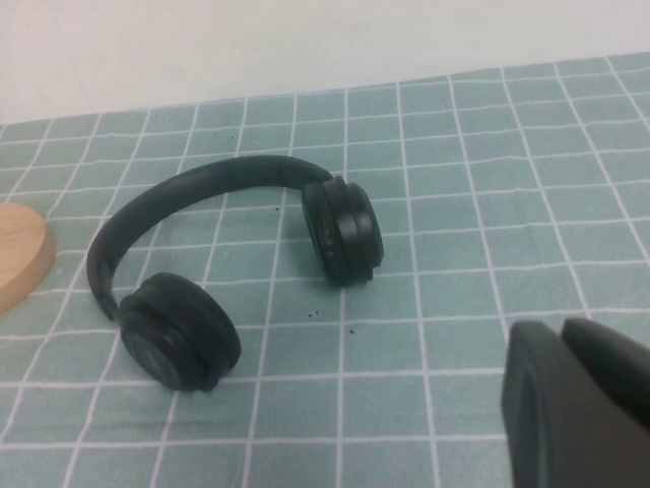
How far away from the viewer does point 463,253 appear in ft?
1.375

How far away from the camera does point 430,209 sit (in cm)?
45.8

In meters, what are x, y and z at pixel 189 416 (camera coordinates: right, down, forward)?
(-0.072, 0.094, 0.349)

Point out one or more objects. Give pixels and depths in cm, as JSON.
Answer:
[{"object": "headphones", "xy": [181, 330], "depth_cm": 32.4}]

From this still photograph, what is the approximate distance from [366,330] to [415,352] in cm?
3.4

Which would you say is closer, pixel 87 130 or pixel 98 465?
pixel 98 465

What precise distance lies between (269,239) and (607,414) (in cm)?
39.5

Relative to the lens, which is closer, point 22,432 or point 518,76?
point 22,432

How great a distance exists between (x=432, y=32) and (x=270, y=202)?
24.0 centimetres

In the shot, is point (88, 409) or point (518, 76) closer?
point (88, 409)

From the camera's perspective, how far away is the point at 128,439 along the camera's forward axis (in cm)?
34.2

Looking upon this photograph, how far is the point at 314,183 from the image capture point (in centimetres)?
39.0

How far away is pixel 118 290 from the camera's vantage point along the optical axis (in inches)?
17.05

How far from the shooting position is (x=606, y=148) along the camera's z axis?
0.488m

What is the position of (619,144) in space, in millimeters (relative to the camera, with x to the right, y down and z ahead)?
(239, -84, 490)

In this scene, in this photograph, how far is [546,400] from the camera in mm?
73

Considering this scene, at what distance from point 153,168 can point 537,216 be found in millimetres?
325

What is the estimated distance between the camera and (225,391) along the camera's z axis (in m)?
0.358
